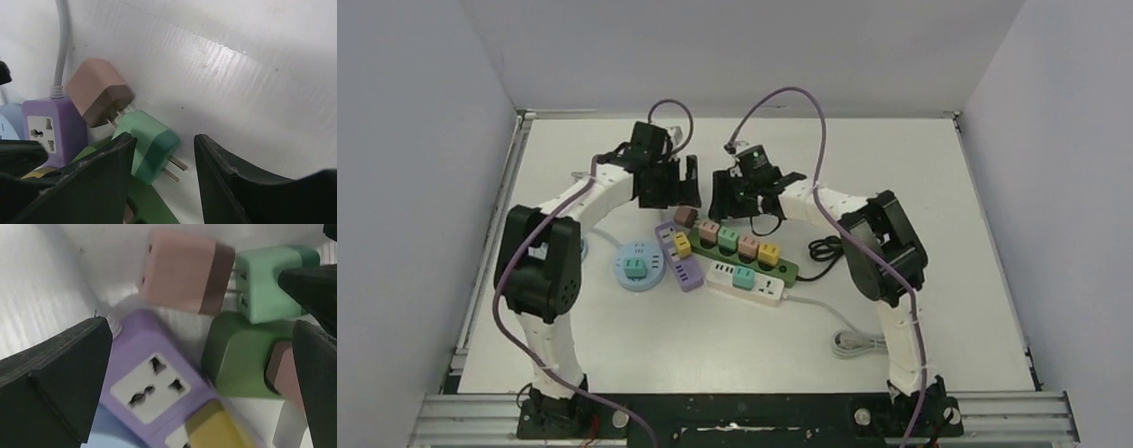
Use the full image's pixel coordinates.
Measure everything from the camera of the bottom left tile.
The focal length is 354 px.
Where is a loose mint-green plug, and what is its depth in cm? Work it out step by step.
Location: (272, 282)
Edge pixels: (274, 247), (284, 319)
Size in pixels = √((284 − 274)² + (319 − 247)²) = 73 px
True size ≈ 4.3 cm
Distance = focal length × true size / size in pixels = 354 × 4.3 / 73 = 20.9 cm
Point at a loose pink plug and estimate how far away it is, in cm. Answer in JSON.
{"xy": [186, 270], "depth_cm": 18.7}
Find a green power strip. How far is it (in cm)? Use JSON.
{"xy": [244, 353], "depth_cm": 21.0}
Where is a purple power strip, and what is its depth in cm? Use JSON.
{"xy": [153, 379], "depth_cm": 19.6}
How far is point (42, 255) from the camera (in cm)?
18.8
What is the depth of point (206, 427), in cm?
19.3
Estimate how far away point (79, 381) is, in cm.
11.6
